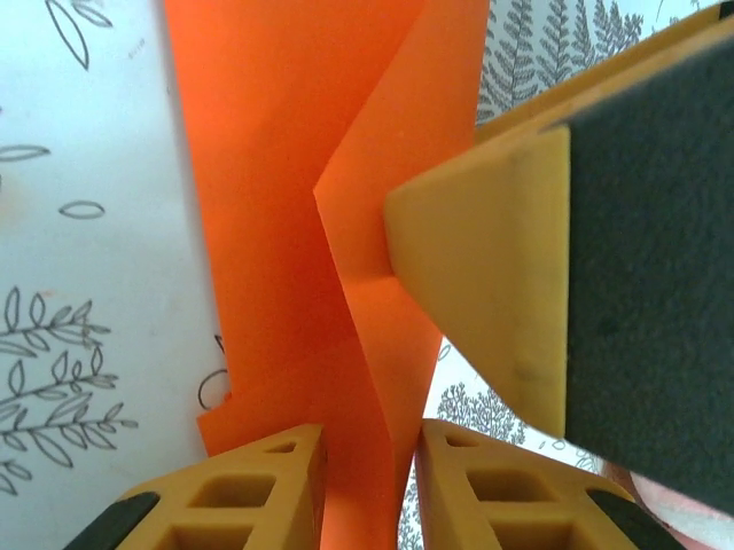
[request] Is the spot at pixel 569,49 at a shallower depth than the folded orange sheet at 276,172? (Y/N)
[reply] N
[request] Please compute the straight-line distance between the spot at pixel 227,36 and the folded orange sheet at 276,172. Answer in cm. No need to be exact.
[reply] approximately 3 cm
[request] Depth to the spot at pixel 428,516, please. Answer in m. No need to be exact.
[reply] approximately 0.08 m
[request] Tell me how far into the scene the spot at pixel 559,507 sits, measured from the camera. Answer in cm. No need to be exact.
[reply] approximately 6 cm
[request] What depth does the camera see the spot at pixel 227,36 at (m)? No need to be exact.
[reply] approximately 0.08 m
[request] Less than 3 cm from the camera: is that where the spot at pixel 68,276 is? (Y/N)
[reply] N
